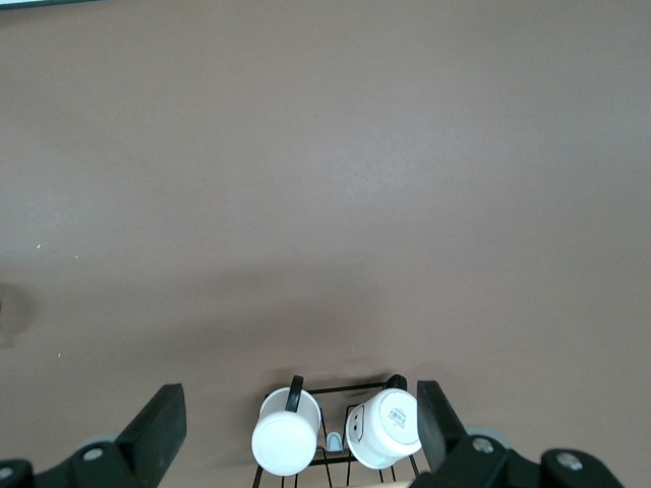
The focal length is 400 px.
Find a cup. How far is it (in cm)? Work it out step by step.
Position in the image: (283, 441)
Opposite edges: (260, 417), (316, 434)
Apparent size = √((316 - 260)² + (434 - 417)²) = 59 px
Physical size ≈ 8.0 cm
Distance from the camera = focal length × physical size / apparent size = 400 × 8.0 / 59 = 54.2 cm
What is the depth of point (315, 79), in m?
0.61
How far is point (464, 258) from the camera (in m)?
0.64
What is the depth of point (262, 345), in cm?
65.4
